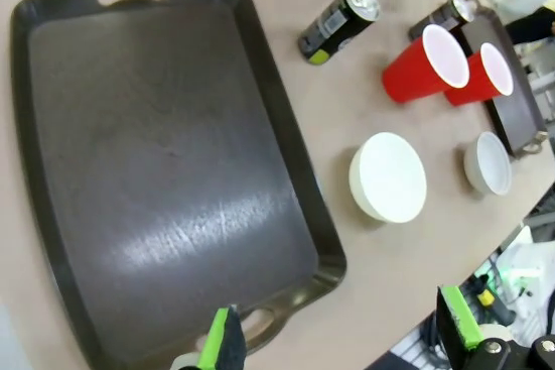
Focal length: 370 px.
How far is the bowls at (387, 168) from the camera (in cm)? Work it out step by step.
Physical size ≈ 11.4 cm
Edge pixels: (387, 132), (387, 222)
Apparent size = 222 − 132 = 90 px
Distance = focal length × physical size ÷ apparent size = 370 × 11.4 ÷ 90 = 46.9 cm
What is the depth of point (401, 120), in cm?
52.9
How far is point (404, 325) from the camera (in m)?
0.44
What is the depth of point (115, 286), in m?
0.28
